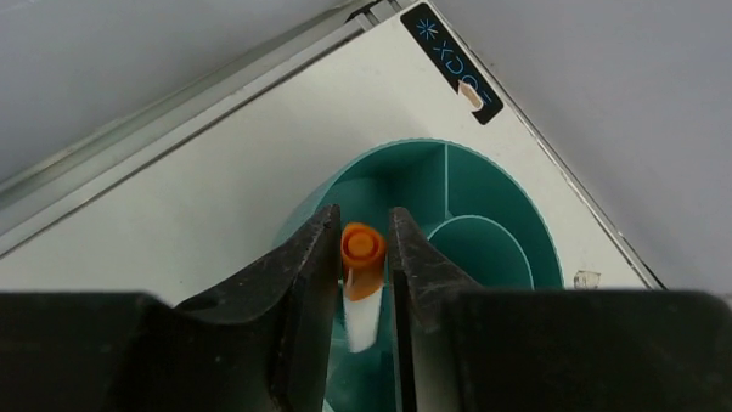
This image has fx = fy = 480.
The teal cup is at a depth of 23 centimeters.
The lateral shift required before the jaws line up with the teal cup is 6 centimeters to the right.
